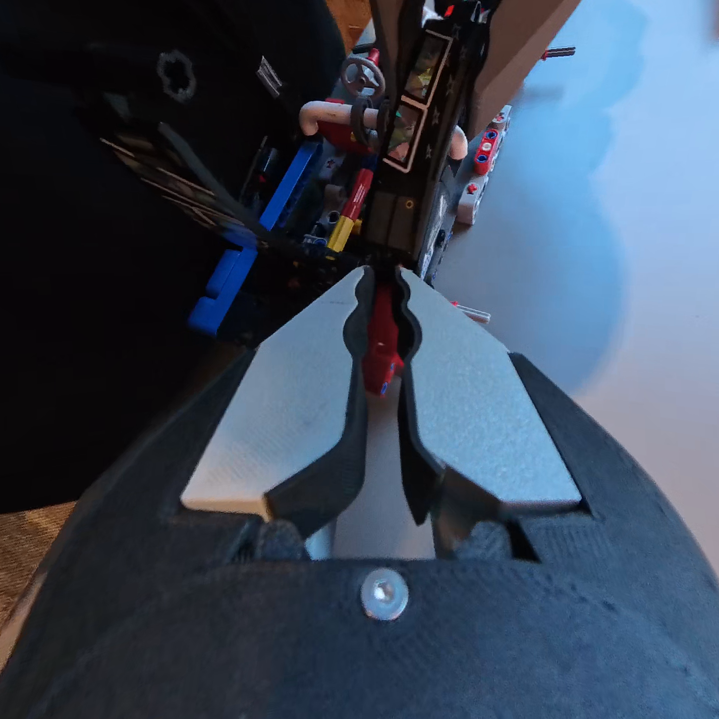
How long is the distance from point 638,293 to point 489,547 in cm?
16.6

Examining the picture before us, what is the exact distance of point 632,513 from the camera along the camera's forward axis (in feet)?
0.21

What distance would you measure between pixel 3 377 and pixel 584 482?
0.20 m

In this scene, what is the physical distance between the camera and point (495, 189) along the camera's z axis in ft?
0.68

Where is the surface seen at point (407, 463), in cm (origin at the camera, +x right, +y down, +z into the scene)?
(1.0, 2.0, 8.3)

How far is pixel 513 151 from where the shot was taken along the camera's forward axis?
0.21 metres

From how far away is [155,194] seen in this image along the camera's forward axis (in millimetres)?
185

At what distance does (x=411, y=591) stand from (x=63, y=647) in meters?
0.04

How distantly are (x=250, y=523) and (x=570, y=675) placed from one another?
0.04 metres

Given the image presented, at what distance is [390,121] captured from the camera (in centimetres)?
13.4

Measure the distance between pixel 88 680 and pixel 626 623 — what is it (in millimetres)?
60

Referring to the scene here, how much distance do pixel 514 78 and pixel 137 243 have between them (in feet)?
0.58

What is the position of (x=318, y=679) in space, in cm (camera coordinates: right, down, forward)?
(-0.4, 3.3, 4.8)

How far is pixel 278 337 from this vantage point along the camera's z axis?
0.332 ft

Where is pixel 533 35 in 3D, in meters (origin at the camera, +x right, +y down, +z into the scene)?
(0.051, -0.095, 0.105)

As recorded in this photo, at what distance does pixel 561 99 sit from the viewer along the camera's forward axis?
8.37 inches

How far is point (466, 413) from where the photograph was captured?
8.0 centimetres

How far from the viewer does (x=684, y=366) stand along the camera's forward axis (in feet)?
0.53
